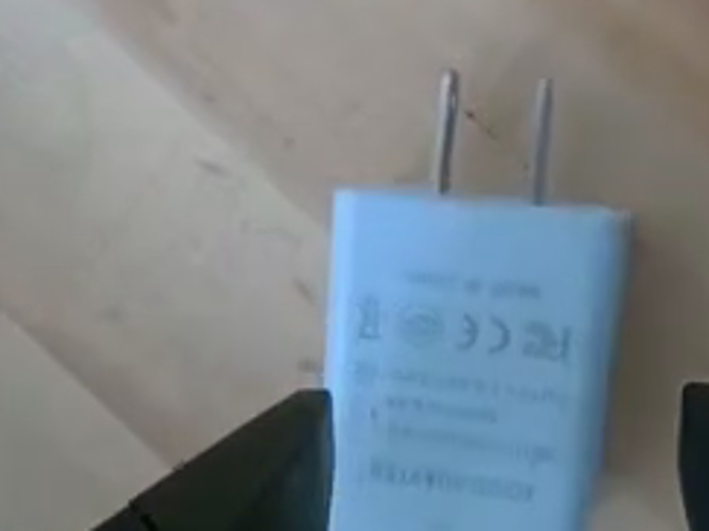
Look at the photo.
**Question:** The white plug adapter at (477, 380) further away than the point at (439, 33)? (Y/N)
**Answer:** N.

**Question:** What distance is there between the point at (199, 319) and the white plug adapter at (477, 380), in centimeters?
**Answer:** Roughly 5.2 cm.

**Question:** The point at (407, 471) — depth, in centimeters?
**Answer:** Roughly 11.8 cm.

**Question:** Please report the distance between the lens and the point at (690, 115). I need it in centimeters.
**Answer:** Roughly 12.6 cm.

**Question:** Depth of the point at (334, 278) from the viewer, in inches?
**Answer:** Roughly 4.6 in.

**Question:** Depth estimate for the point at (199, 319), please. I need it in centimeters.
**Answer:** Roughly 14.8 cm.

